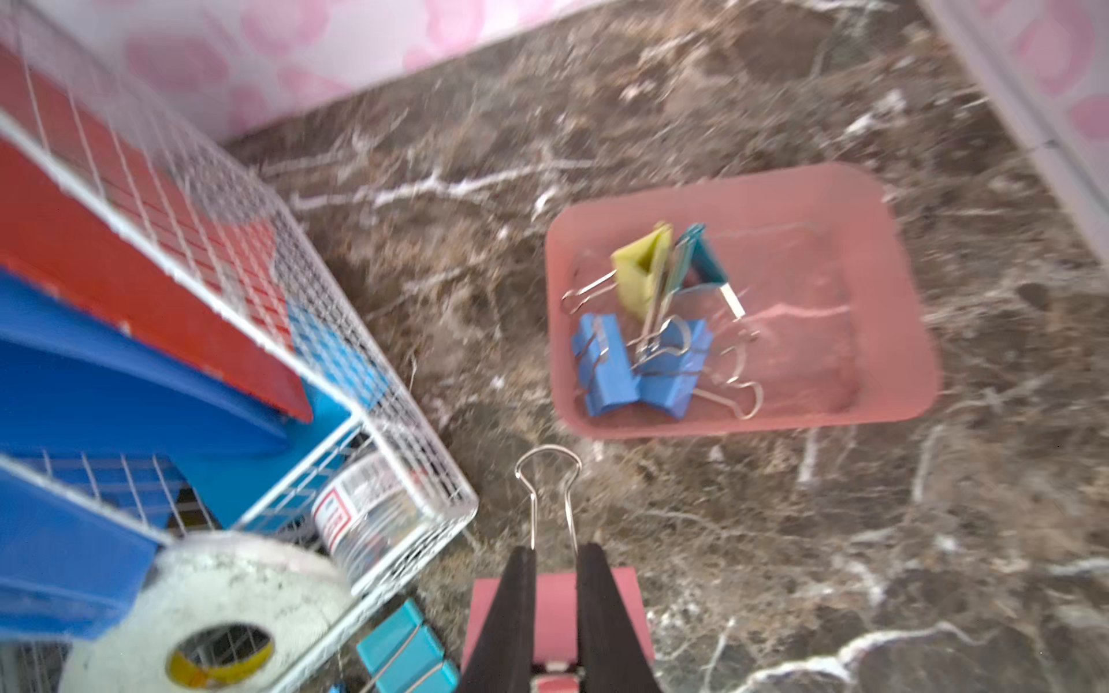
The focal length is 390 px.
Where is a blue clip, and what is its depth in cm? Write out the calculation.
Position in the image: (606, 376)
Opposite edges: (589, 313), (617, 407)
Size in the image = √((617 − 589)² + (407 − 313)²) = 98 px
True size ≈ 5.3 cm
Distance from the camera = focal length × true size ÷ size in the image = 390 × 5.3 ÷ 98 = 21.1 cm
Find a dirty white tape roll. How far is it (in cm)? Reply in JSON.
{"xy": [229, 576], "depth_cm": 17.4}
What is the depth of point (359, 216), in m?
0.32
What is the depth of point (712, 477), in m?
0.22
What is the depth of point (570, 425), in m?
0.24
